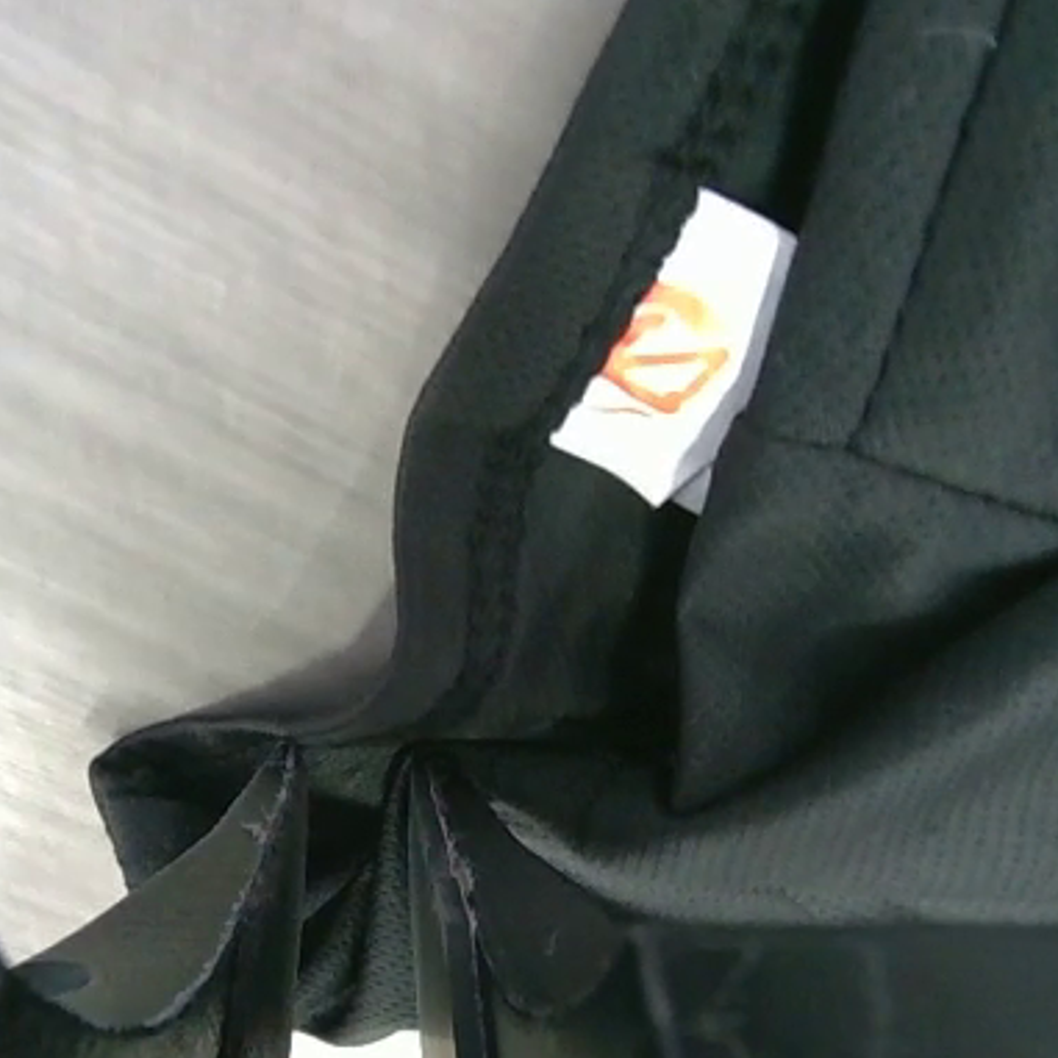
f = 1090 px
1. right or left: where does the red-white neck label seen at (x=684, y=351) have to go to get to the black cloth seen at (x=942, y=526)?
right
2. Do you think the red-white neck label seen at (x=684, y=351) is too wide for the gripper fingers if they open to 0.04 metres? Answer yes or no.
no
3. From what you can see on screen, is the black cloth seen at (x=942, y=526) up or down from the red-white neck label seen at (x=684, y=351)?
down
